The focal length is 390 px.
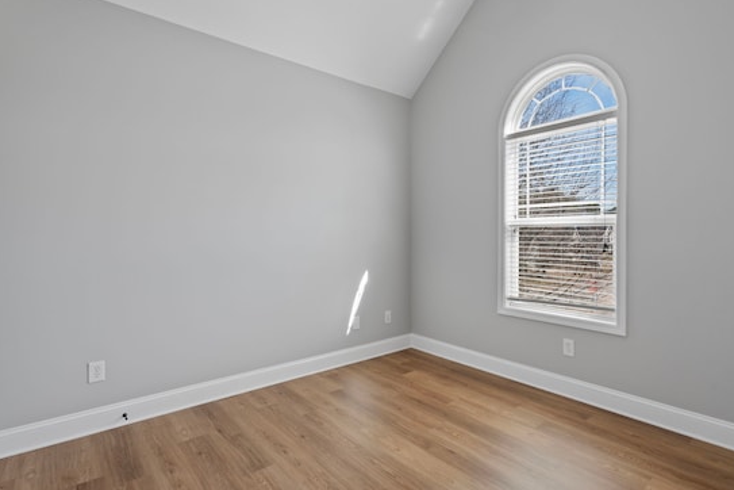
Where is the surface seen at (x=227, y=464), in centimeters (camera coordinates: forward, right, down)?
(219, -75, 119)

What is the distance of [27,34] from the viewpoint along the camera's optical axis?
233 centimetres

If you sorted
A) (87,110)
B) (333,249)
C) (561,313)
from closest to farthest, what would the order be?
(87,110)
(561,313)
(333,249)

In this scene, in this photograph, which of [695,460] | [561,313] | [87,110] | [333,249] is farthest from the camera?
[333,249]

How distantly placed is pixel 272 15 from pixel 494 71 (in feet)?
6.25

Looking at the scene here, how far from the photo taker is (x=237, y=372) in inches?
124

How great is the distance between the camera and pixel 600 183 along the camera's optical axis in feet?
9.25

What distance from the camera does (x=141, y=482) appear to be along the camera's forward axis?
206cm

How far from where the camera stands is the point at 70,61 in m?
2.45

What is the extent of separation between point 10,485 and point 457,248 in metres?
3.38

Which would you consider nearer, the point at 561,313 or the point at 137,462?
the point at 137,462

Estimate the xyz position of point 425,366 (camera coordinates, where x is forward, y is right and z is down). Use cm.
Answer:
(371, 56, 114)

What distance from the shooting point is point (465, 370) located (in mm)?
3581

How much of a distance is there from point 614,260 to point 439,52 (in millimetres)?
2546

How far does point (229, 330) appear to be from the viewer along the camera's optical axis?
3.10 metres

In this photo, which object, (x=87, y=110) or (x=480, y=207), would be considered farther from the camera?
(x=480, y=207)

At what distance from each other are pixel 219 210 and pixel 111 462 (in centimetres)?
168

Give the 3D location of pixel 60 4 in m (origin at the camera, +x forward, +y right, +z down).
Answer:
(2.41, -1.84, -1.44)

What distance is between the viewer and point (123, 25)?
2.61 meters

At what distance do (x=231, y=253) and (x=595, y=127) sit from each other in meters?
2.91

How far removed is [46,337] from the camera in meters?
2.42

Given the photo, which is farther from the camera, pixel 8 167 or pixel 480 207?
pixel 480 207

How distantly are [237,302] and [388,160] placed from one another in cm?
207
